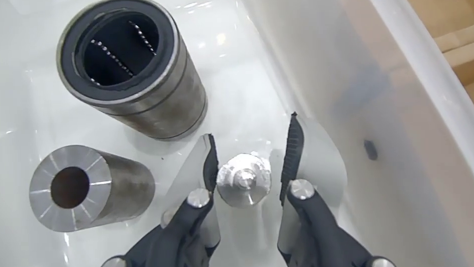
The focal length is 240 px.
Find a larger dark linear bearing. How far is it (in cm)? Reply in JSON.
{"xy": [123, 57], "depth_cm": 12.1}
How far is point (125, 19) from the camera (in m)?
0.102
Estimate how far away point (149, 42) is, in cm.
11.7
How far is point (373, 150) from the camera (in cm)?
11.4
